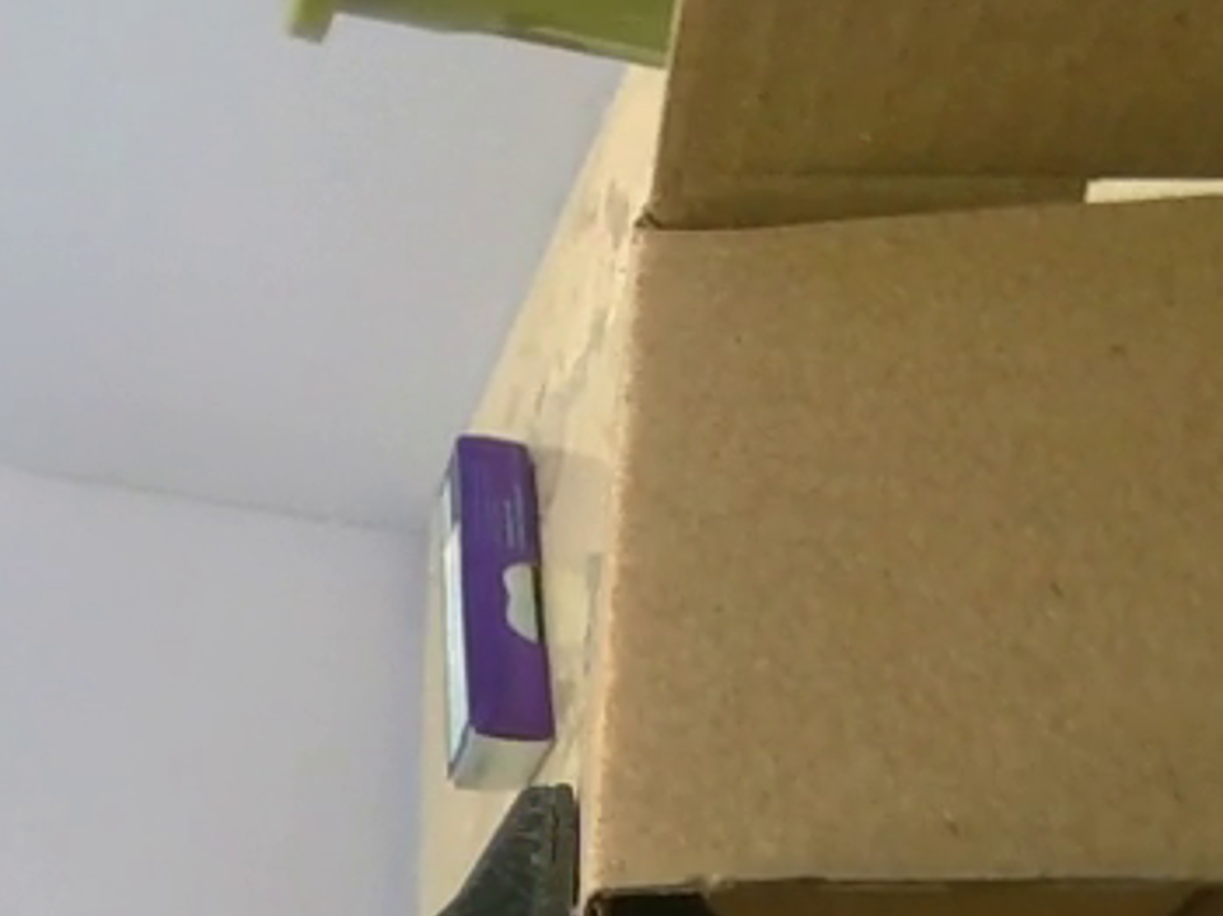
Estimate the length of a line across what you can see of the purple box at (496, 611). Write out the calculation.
Real span ≈ 4.6 cm
Endpoints: (444, 614), (538, 610)
Span in the image = √((538 − 444)² + (614 − 610)²) = 94 px
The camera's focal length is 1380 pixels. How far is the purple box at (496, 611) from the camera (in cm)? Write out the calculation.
Distance from the camera = focal length × real span / span in the image = 1380 × 4.6 / 94 = 67.5 cm
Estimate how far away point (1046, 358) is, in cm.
9.4
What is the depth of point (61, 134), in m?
0.701
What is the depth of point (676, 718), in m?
0.086
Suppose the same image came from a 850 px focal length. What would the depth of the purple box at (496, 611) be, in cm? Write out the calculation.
Distance from the camera = focal length × real span / span in the image = 850 × 4.6 / 94 = 41.6 cm
